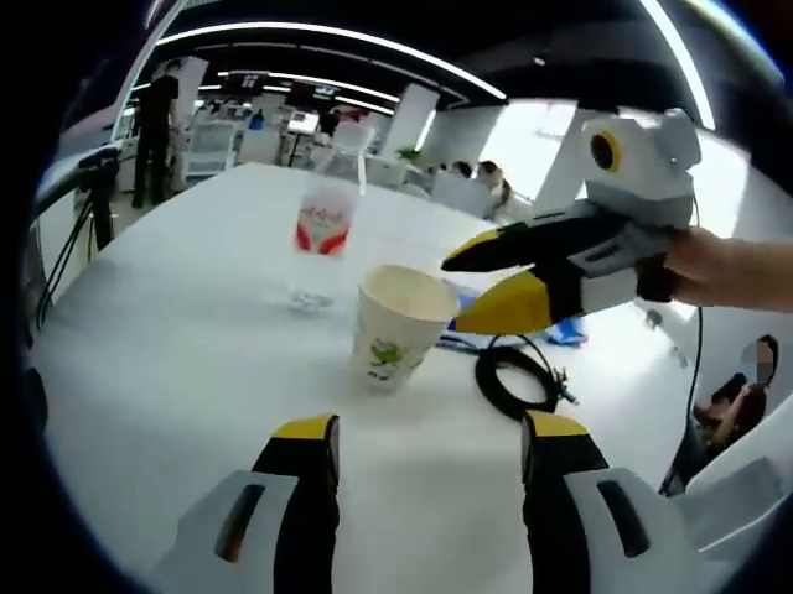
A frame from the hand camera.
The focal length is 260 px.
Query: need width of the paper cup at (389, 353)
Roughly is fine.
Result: approx. 6cm
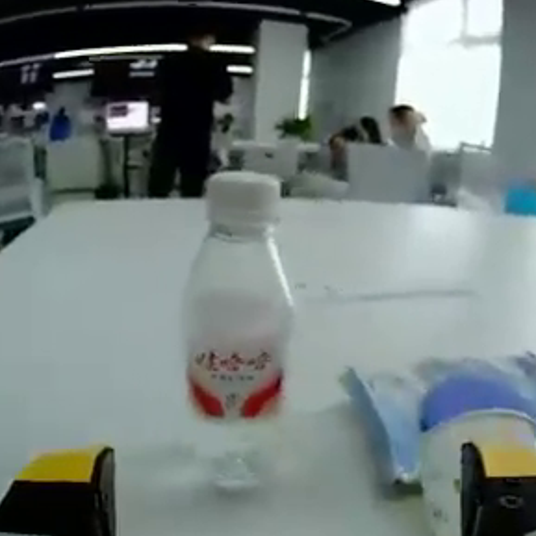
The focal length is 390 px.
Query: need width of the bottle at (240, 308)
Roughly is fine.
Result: approx. 5cm
